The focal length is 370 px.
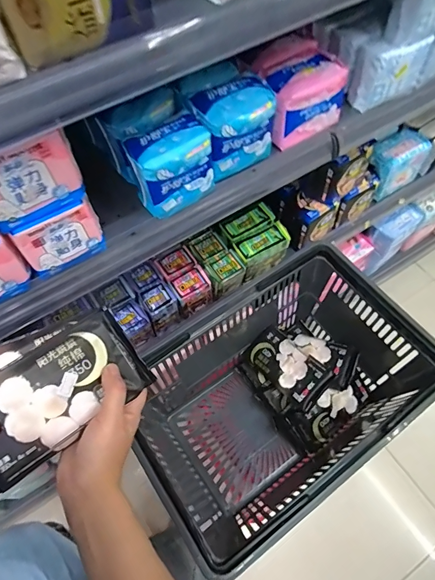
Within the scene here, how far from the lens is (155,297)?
2.337ft

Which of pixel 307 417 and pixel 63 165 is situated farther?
pixel 307 417

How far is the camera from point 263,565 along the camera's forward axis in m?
1.026

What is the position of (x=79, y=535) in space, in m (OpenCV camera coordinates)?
(-0.114, 0.202, 0.300)

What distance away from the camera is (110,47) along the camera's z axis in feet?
1.089

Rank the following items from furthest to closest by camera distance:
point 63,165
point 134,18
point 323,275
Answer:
1. point 323,275
2. point 63,165
3. point 134,18

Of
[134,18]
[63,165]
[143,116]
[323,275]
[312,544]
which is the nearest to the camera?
[134,18]

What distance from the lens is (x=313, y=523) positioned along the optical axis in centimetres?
107.7

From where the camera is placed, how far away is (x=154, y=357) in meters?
0.593

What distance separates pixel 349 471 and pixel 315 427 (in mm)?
176

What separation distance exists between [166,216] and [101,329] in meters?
0.227

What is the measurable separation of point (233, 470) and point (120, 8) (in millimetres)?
714

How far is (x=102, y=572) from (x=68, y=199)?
1.205 feet

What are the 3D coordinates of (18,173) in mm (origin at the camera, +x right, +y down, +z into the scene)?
(-200, -117, 378)

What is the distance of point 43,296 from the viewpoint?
0.502 metres

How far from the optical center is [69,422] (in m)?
0.339

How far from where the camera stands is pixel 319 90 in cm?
53.2

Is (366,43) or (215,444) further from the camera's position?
(215,444)

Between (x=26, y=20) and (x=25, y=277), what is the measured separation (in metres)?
0.283

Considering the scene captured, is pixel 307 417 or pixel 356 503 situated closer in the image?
pixel 307 417

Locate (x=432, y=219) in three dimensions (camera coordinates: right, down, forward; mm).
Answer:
(665, -217, 1151)

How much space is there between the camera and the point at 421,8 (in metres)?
0.520

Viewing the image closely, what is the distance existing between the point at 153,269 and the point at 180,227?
219mm
